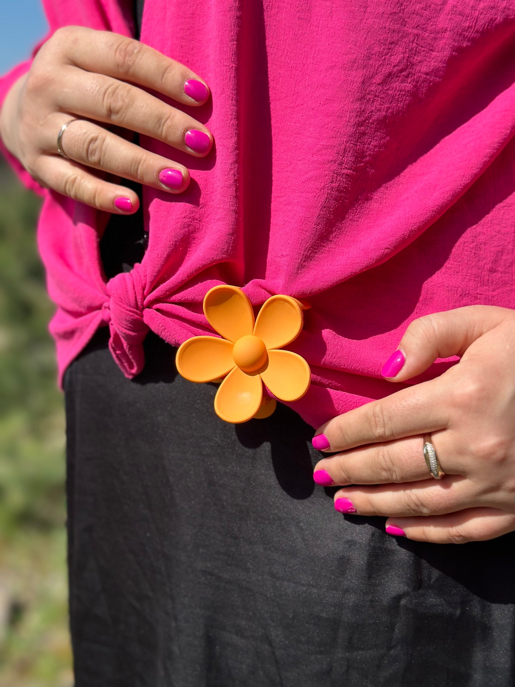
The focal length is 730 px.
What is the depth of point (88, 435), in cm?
43.9
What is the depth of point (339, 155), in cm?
33.9
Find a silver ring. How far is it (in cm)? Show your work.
Position in the image: (432, 458)
Opposite edges: (425, 435), (439, 479)
Apparent size = sqrt((439 - 425)**2 + (479 - 435)**2) = 46 px
True size ~ 2.1 cm
Depth = focal length * true size / apparent size = 730 * 2.1 / 46 = 33.3 cm
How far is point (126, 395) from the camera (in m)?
0.409
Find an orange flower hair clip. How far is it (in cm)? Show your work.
Position in the image: (247, 354)
Opposite edges: (236, 286), (257, 417)
Apparent size = sqrt((257 - 236)**2 + (417 - 286)**2) = 133 px
True size ~ 6.3 cm
Depth = focal length * true size / apparent size = 730 * 6.3 / 133 = 34.6 cm
